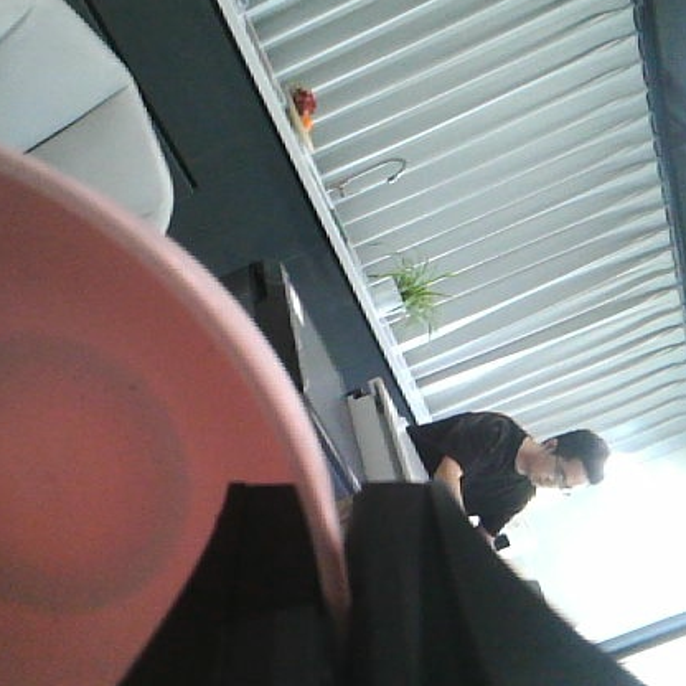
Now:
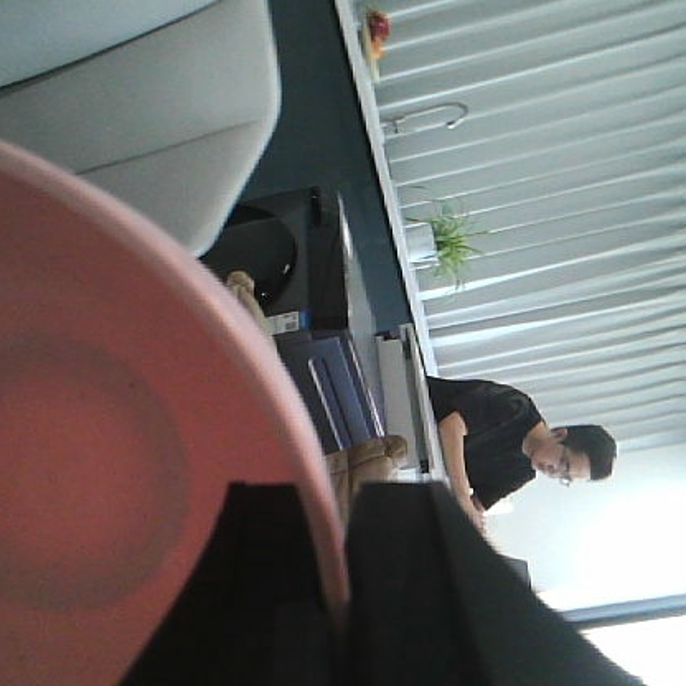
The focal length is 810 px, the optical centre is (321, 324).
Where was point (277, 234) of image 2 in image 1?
hidden
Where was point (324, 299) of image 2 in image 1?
hidden
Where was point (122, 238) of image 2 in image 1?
moved
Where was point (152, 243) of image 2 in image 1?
moved
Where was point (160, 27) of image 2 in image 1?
[40, 147]
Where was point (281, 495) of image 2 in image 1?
on the gripper
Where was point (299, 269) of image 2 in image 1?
hidden
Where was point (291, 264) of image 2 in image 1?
hidden
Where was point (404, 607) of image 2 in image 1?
on the gripper
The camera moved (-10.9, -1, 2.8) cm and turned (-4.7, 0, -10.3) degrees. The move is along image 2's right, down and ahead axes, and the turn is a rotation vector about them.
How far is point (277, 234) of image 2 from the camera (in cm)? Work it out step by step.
Match in image 1: hidden, so can't triangulate
Depth by eye ≈ 209.4 cm
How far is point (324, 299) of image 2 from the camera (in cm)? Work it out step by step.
Match in image 1: hidden, so can't triangulate
Depth by eye ≈ 190.4 cm
